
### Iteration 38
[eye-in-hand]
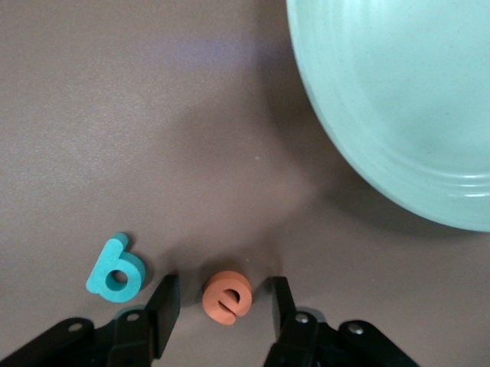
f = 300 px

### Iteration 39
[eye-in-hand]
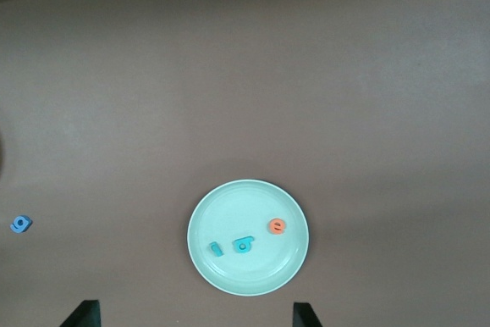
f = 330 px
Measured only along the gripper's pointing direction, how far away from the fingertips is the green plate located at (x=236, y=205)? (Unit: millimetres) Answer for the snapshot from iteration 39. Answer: ~386 mm
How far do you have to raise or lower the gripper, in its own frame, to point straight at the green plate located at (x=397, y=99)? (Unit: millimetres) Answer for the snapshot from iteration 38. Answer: up: 101 mm
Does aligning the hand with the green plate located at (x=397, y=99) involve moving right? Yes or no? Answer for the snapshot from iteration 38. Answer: yes
